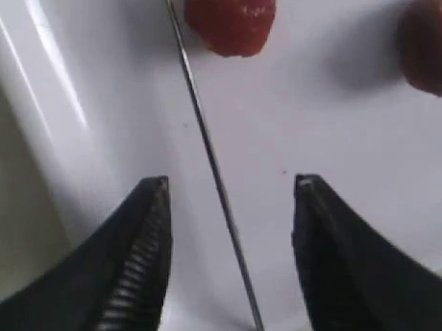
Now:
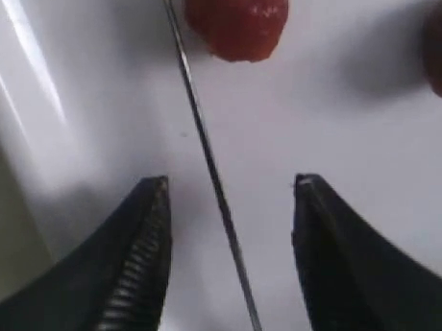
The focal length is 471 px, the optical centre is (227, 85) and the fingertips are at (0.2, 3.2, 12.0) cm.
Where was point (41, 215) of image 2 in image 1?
[63, 204]
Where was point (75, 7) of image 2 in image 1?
[88, 9]
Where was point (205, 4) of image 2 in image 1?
[202, 6]
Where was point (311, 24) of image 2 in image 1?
[298, 23]
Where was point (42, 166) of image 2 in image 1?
[63, 157]
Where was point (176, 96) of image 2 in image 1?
[178, 90]
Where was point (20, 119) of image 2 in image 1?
[43, 114]
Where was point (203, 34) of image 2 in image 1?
[201, 32]
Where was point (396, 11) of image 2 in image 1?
[374, 12]
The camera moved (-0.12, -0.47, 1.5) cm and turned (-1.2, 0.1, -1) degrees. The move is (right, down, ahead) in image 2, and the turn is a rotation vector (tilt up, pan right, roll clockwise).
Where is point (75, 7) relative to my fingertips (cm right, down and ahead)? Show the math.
Match in image 1: (88, 9)
Lens distortion: small
With the camera's turn undone = (88, 9) rotated by (1.2, -0.1, 1) degrees = (88, -4)
Disparity in x = 88 − 75 = 13 px
Pixels from centre = 88 − 227 = -139 px
Depth = (focal length × move right − pixels from centre × move ahead) / disparity = (471 × (-0.12) − (-139) × 1.5) / 13 = (-56.52 − (-208.5)) / 13 = 151.98 / 13 = 11.7 cm
Right of the camera = (x − centre x) × depth / focal length = (75 − 227) × 11.7 / 471 = -3.8 cm
Down from the camera = (y − centre y) × depth / focal length = (7 − 85) × 11.7 / 471 = -1.9 cm
Offset = (right, down, depth) − fingertips = (-3.8, -1.9, 11.7) − (0.2, 3.2, 12.0) = (-4.0, -5.1, -0.3) cm
Between the fingers? no
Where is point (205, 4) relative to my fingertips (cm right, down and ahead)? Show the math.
Match in image 1: (202, 6)
Lens distortion: small
With the camera's turn undone = (202, 6) rotated by (1.2, -0.1, 1) degrees = (203, -5)
Disparity in y = -5 − 4 = -9 px, too small to triangulate
Estimated depth ≈ 10.8 cm
Right of the camera = (x − centre x) × depth / focal length = (205 − 227) × 10.8 / 471 = -0.5 cm
Down from the camera = (y − centre y) × depth / focal length = (4 − 85) × 10.8 / 471 = -1.9 cm
Offset = (right, down, depth) − fingertips = (-0.5, -1.9, 10.8) − (0.2, 3.2, 12.0) = (-0.7, -5.1, -1.2) cm
Between the fingers? no
